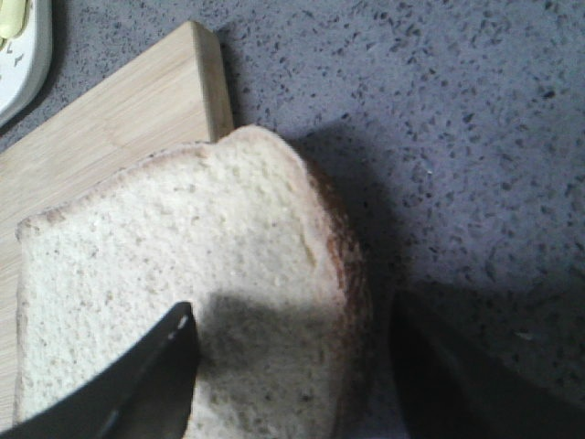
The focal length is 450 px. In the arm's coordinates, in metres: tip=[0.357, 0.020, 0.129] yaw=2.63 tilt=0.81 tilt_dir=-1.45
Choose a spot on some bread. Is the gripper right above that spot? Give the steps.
Bread: pixel (228, 228)
Going straight down, the gripper lands at: (301, 332)
Gap right in the image ≈ -0.020 m
Gap up in the image ≈ 0.029 m
Image right, in the arm's axes = (cos(yaw), sin(yaw)) = (cos(2.63), sin(2.63)) = (-0.872, 0.490)
Image up, in the arm's axes = (-sin(yaw), cos(yaw)) = (-0.490, -0.872)
Move = gap right × image right + gap up × image up = -0.020 × (-0.872, 0.490) + 0.029 × (-0.490, -0.872) = (0.003, -0.035) m
New position = tip + move = (0.357, 0.020) + (0.003, -0.035) = (0.360, -0.015) m
Distance to move = √(0.003² + (-0.035)²) = 0.035 m
Lined up (within 0.02 m)? 0.035 ≥ 0.02, so no
